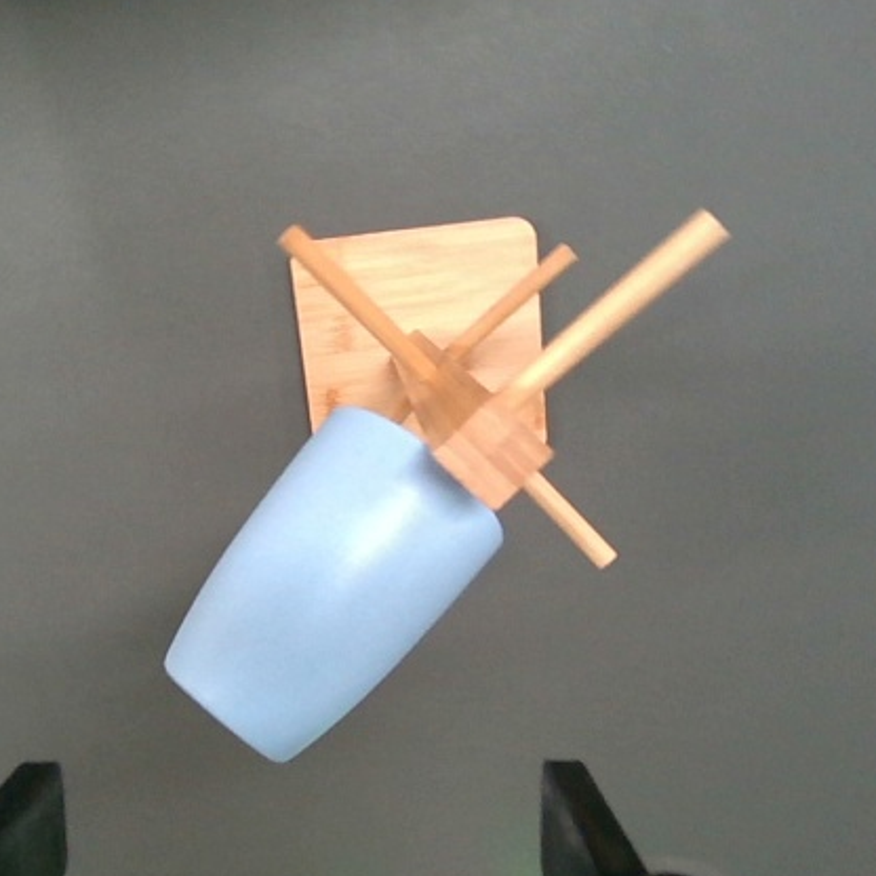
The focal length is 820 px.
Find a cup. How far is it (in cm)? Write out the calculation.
Location: (365, 540)
Edge pixels: (248, 520), (406, 653)
Span in the image = √((406 - 248)² + (653 - 520)²) = 207 px
Actual span ≈ 6.8 cm
Depth = focal length × actual span / span in the image = 820 × 6.8 / 207 = 26.9 cm
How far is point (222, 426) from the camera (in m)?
0.58
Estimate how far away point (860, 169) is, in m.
0.53
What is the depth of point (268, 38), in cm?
51.8
